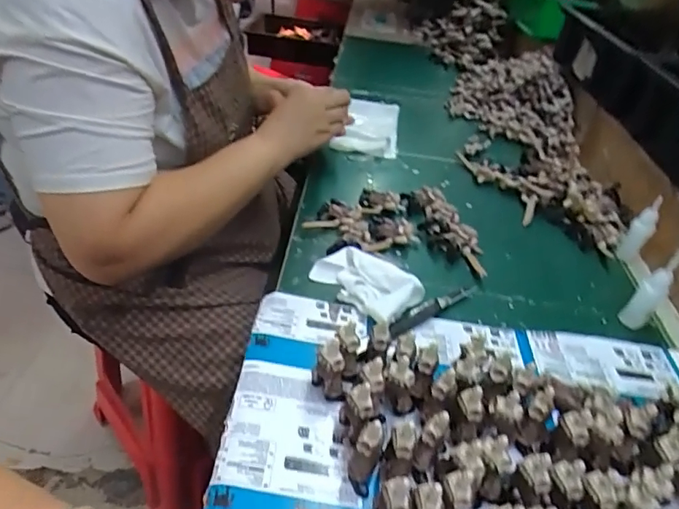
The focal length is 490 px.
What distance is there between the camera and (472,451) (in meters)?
0.34

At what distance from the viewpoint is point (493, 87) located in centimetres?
91.3

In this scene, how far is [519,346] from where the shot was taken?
489 millimetres

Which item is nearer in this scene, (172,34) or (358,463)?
(358,463)

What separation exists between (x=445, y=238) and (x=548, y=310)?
132 mm

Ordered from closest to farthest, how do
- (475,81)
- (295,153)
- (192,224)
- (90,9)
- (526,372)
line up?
(526,372) → (90,9) → (192,224) → (295,153) → (475,81)

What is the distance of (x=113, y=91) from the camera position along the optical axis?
467 mm

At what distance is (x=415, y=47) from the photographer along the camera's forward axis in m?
1.22

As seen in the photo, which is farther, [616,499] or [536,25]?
[536,25]

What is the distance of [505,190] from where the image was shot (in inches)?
27.76

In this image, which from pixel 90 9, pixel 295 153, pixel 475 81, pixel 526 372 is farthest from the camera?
pixel 475 81

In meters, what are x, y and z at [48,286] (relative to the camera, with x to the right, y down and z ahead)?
(-0.411, 0.045, 0.663)

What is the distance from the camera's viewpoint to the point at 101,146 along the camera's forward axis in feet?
1.54

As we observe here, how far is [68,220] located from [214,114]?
224mm

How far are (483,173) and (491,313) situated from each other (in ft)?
0.88

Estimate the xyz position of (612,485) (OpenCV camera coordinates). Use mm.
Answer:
(177, 150, 334)

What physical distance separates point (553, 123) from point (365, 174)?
0.35 m

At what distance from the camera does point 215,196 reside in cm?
54.0

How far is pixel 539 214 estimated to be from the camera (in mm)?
665

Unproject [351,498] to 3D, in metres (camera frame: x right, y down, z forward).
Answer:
(0.008, 0.172, 0.346)

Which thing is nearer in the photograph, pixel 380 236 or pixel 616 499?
pixel 616 499

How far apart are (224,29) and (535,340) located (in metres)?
0.59

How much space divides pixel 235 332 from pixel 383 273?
23.5cm
